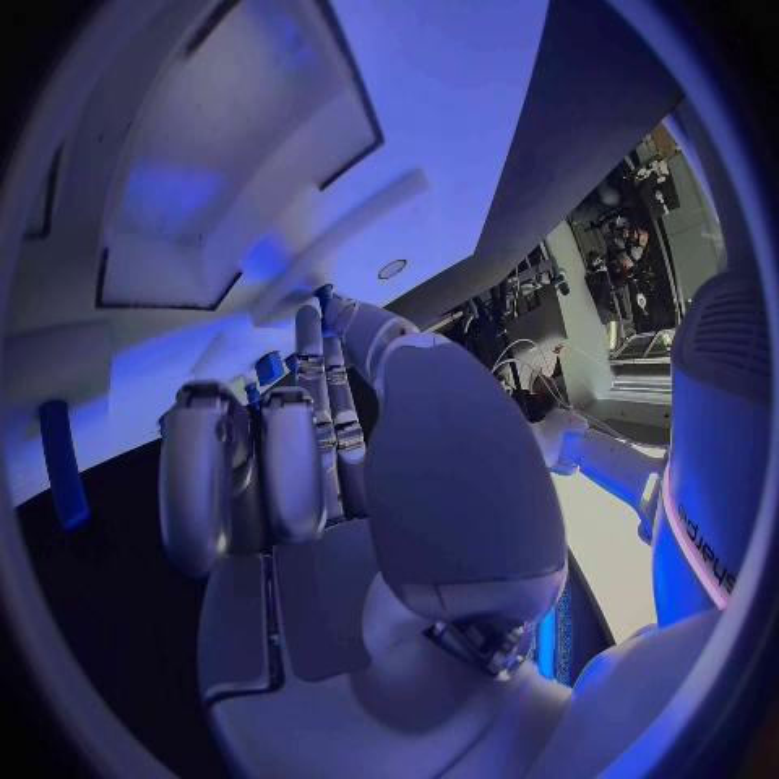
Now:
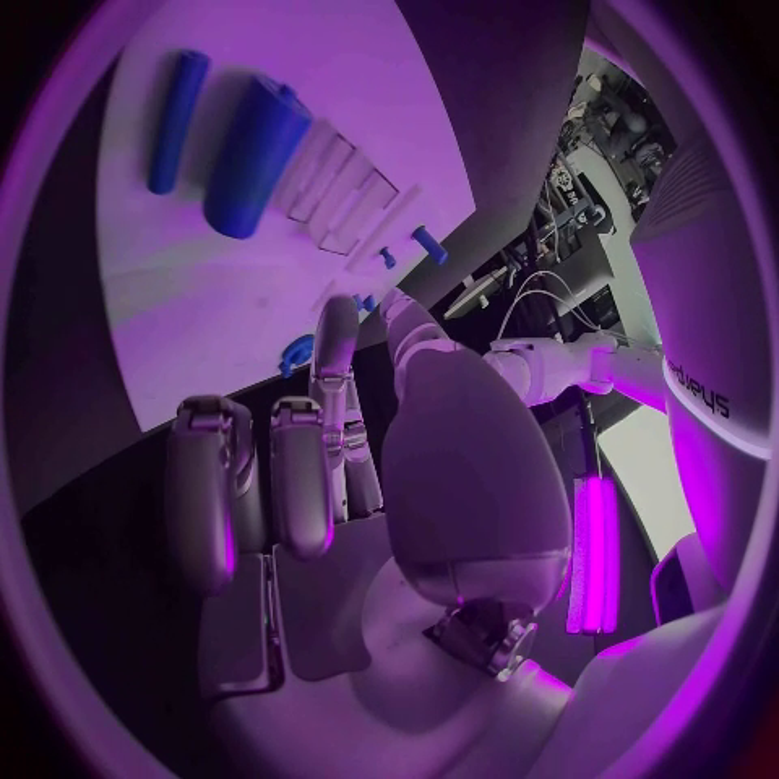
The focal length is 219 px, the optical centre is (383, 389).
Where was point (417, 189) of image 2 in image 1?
[420, 179]
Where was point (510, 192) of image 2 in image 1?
[513, 241]
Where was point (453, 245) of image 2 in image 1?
[428, 291]
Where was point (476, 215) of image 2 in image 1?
[470, 259]
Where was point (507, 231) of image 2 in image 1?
[484, 282]
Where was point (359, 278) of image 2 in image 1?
[279, 327]
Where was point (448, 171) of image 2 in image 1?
[478, 174]
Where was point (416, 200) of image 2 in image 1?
[410, 204]
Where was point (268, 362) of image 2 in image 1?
[146, 426]
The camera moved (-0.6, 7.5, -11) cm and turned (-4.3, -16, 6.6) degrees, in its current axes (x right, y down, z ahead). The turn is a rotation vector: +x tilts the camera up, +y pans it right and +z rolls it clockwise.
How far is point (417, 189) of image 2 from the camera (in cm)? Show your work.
Same point in image 1: (420, 179)
Lens distortion: too large to triangulate
Depth by eye ≈ 17.7 cm
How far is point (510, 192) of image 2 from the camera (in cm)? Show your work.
Same point in image 1: (513, 241)
Lens distortion: too large to triangulate
Depth by eye ≈ 28.6 cm
